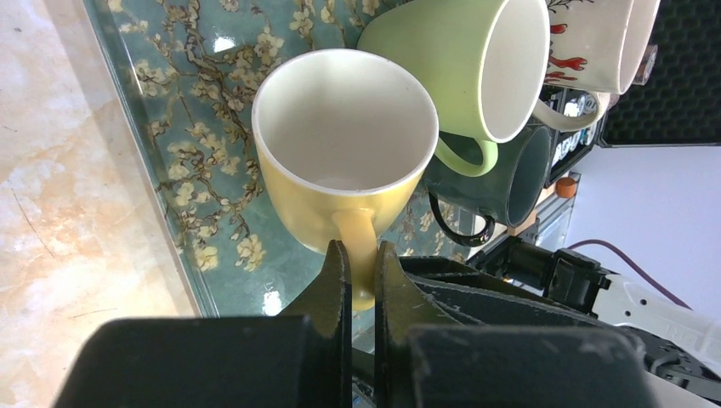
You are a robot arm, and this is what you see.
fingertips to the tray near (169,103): 12.2 cm
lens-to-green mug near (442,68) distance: 19.1 cm
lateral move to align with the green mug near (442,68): 3.9 cm right
